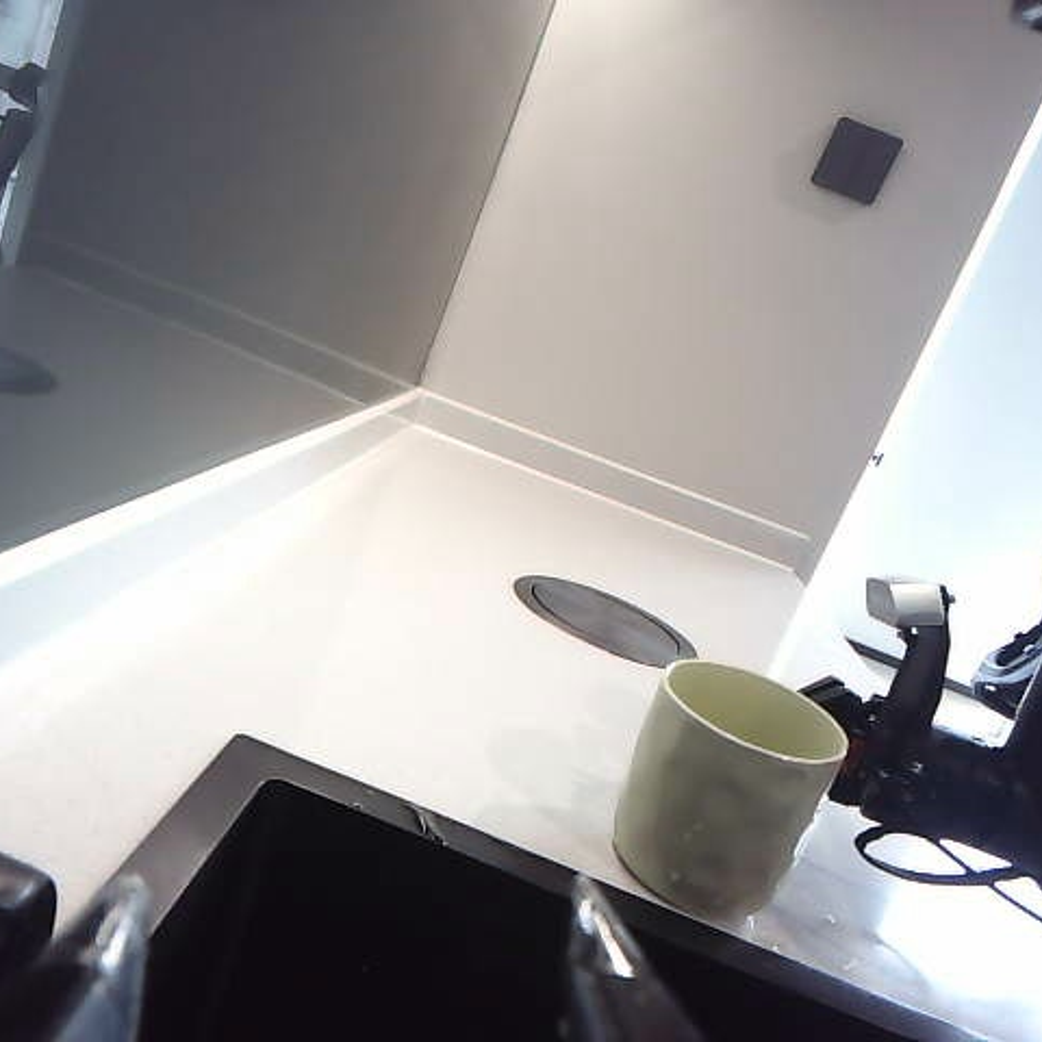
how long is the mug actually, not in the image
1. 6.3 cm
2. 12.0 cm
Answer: 2
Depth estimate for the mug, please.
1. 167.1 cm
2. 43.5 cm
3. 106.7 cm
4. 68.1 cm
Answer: 2
